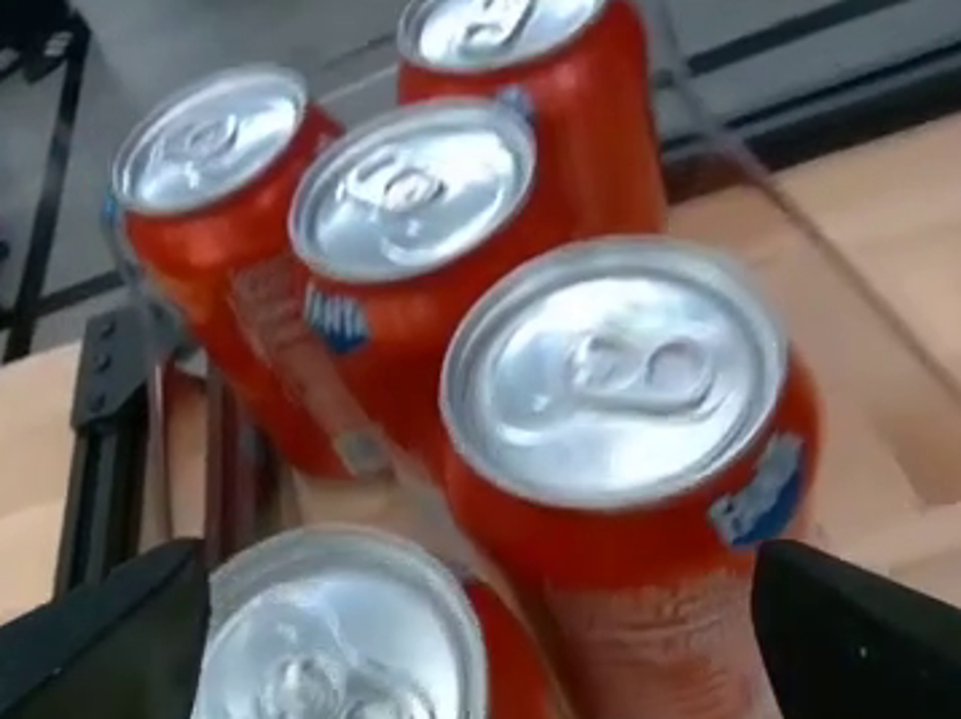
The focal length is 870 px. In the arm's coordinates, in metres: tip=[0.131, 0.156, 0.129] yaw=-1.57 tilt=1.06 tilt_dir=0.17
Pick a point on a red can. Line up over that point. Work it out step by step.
Red can: at (221, 148)
Where the gripper would land: (494, 665)
Gap right in the image ≈ -0.054 m
Gap up in the image ≈ 0.138 m
Image right, in the arm's axes = (cos(yaw), sin(yaw)) = (cos(-1.57), sin(-1.57)) = (0.001, -1.000)
Image up, in the arm's axes = (-sin(yaw), cos(yaw)) = (1.000, 0.001)
Move = gap right × image right + gap up × image up = -0.054 × (0.001, -1.000) + 0.138 × (1.000, 0.001) = (0.138, 0.054) m
New position = tip + move = (0.131, 0.156) + (0.138, 0.054) = (0.269, 0.210) m
Length of the move = √(0.138² + 0.054²) = 0.148 m
Lined up before the move (within 0.02 m)? 0.148 ≥ 0.02, so no
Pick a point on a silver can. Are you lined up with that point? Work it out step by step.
Silver can: at (503, 9)
Where the gripper would land: (494, 665)
Gap right in the image ≈ 0.020 m
Gap up in the image ≈ 0.169 m
Image right, in the arm's axes = (cos(yaw), sin(yaw)) = (cos(-1.57), sin(-1.57)) = (0.001, -1.000)
Image up, in the arm's axes = (-sin(yaw), cos(yaw)) = (1.000, 0.001)
Move = gap right × image right + gap up × image up = 0.020 × (0.001, -1.000) + 0.169 × (1.000, 0.001) = (0.169, -0.020) m
New position = tip + move = (0.131, 0.156) + (0.169, -0.020) = (0.300, 0.136) m
Length of the move = √(0.169² + (-0.020)²) = 0.170 m
Lined up (within 0.02 m)? 0.170 ≥ 0.02, so no
